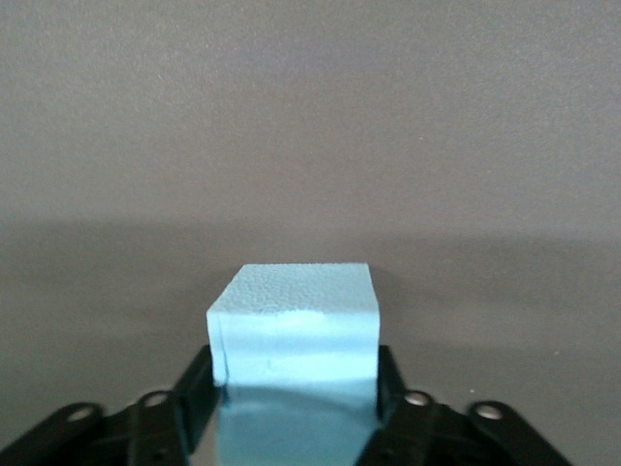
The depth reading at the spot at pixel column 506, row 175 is 16.5 cm.
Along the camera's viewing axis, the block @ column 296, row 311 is 12.7 cm out.
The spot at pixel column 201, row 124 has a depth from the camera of 16.3 cm.
